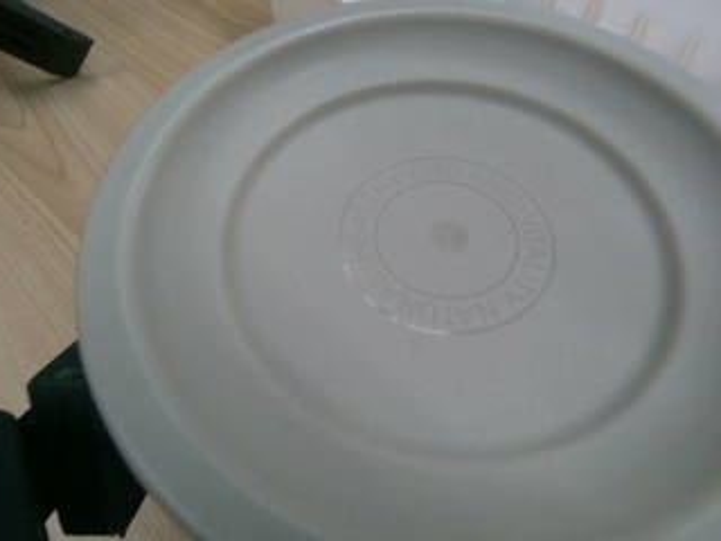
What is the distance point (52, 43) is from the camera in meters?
0.219

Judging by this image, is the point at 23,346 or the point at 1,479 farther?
the point at 23,346

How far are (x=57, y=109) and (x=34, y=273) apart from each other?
3.66 inches

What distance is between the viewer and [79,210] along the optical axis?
0.637ft

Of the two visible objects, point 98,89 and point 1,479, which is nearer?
point 1,479

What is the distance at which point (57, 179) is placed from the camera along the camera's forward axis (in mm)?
204

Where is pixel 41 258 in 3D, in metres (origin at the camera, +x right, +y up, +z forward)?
(-0.118, 0.005, 0.182)

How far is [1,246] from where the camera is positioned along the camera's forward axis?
18.6 centimetres

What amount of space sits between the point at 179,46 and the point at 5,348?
6.64 inches

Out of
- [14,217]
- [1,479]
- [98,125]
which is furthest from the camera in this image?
[98,125]

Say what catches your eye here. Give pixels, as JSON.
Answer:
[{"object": "round white plastic lid", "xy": [456, 271]}]

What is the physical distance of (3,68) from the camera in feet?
0.804

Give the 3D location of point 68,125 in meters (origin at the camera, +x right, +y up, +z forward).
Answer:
(-0.131, 0.066, 0.222)

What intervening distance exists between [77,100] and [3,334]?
12.1 centimetres

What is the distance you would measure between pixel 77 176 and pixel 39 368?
0.085 metres

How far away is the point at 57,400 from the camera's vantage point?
0.201ft

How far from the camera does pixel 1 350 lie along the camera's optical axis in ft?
0.534

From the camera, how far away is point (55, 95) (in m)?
0.233
